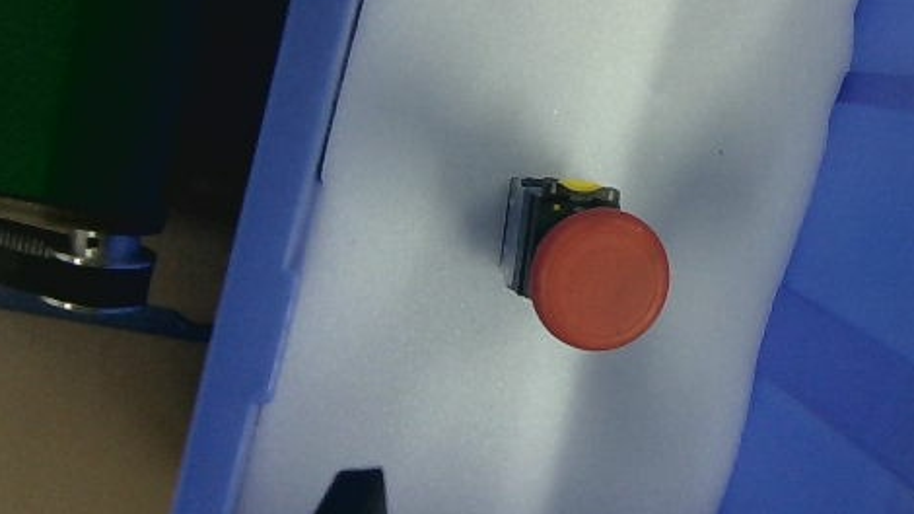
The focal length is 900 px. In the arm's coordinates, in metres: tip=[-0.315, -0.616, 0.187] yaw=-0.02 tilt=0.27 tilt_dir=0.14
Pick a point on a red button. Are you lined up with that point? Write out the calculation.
Red button: at (599, 277)
Where the gripper would land: (506, 294)
Gap right in the picture ≈ 0.012 m
Gap up in the picture ≈ 0.020 m
Picture right, in the arm's axes = (cos(yaw), sin(yaw)) = (cos(-0.02), sin(-0.02)) = (1.000, -0.020)
Picture up, in the arm's axes = (-sin(yaw), cos(yaw)) = (0.020, 1.000)
Move = gap right * picture right + gap up * picture up = 0.012 * (1.000, -0.020) + 0.020 * (0.020, 1.000) = (0.012, 0.020) m
New position = tip + move = (-0.315, -0.616) + (0.012, 0.020) = (-0.303, -0.596) m
Distance to move = sqrt(0.012^2 + 0.020^2) = 0.023 m
Lined up (within 0.02 m)? 0.023 >= 0.02, so no
